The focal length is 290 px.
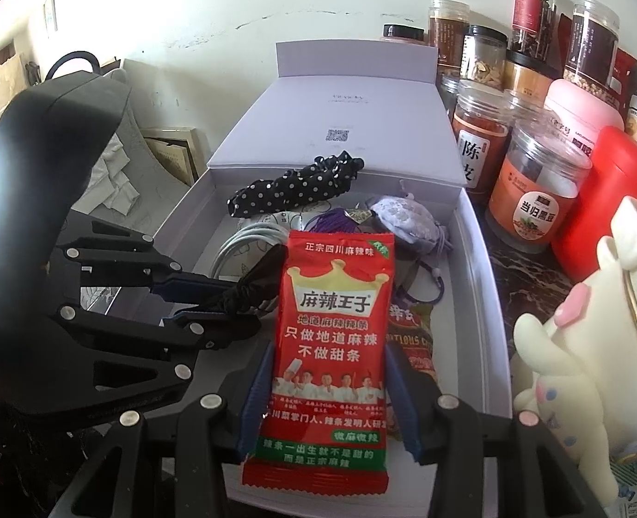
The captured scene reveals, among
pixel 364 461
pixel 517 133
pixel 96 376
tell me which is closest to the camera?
pixel 96 376

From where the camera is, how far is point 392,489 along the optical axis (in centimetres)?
11.7

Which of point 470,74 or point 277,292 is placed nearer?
point 277,292

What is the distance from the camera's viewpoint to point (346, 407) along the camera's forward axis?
103mm

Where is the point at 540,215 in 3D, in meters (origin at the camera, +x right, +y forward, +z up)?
(0.201, 0.198, 0.043)

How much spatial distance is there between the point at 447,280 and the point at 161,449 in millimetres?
217

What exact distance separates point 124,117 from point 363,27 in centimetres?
71.8

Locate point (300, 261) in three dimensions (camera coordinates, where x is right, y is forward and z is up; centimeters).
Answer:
(-1.0, 15.1, -0.1)

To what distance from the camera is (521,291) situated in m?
0.20

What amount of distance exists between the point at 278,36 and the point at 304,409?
0.60 meters

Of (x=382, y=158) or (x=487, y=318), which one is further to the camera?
(x=382, y=158)

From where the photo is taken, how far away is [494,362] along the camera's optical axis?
120mm

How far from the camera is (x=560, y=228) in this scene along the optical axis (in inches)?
8.25

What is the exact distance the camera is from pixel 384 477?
0.284ft

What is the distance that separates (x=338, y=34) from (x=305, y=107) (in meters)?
0.25

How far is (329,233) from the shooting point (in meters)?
0.16

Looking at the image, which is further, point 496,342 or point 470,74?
point 470,74

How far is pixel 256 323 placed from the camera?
16.6 centimetres

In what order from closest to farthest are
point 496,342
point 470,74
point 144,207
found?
point 496,342
point 470,74
point 144,207

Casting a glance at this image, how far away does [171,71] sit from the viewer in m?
0.61

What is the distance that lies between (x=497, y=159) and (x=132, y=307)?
0.34 metres

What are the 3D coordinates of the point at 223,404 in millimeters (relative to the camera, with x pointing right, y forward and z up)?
(-29, 74, -44)

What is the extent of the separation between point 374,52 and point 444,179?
9.63 inches
